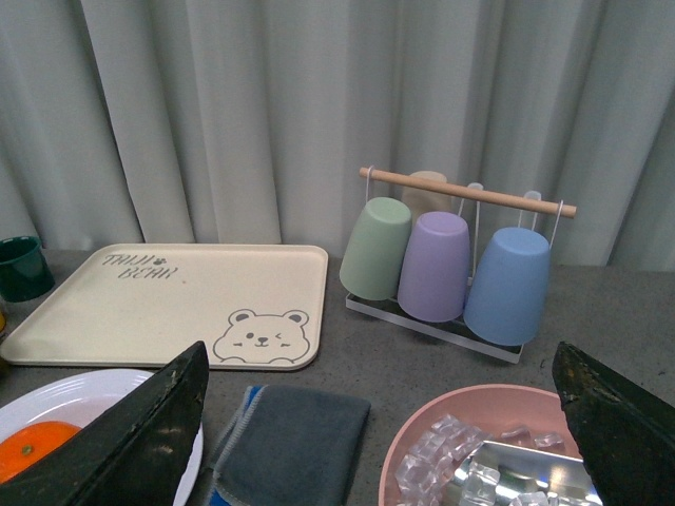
Prompt: lateral/vertical alignment correction for the orange @ (40, 438)
Response: left 24.8 cm / down 22.4 cm

Prompt: Which vertical way does the arm shift, in its camera's picture, to aim straight at the plate @ (76, 400)?
Response: down

Prompt: Along the approach direction, how far must the gripper still advance to reach the dish rack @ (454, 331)?
Response: 31.3 cm

Prompt: Does the dish rack lie left or right of the jaws?
Response: right

Prompt: Looking at the image, is the plate @ (76, 400) situated on the gripper's left or right?
Response: left

